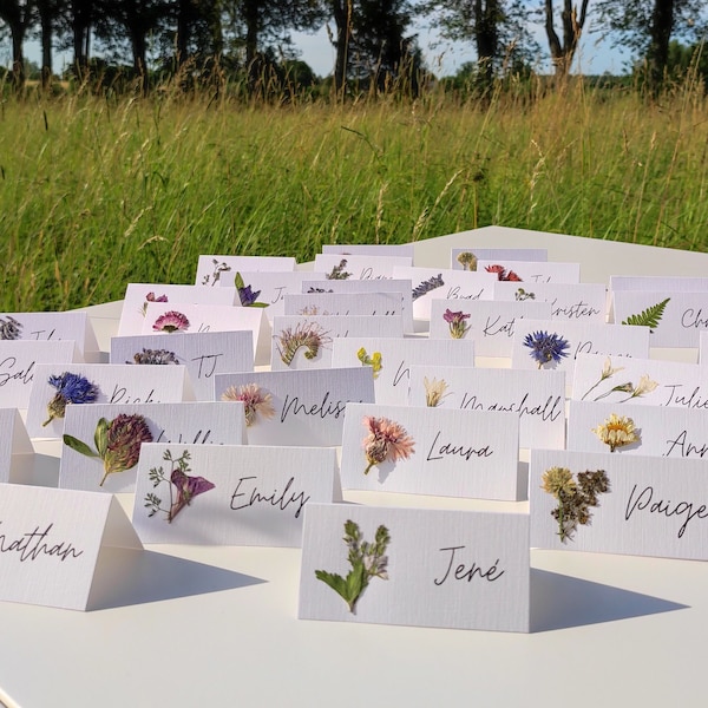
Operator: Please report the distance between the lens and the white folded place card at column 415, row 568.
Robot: 585 millimetres
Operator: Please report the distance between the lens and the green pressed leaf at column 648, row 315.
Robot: 1004 millimetres
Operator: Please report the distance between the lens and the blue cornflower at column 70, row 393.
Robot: 778 millimetres
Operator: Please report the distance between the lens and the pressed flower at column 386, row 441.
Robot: 695 millimetres
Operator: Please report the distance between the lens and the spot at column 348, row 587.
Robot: 584 millimetres
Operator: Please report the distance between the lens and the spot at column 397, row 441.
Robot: 695 millimetres
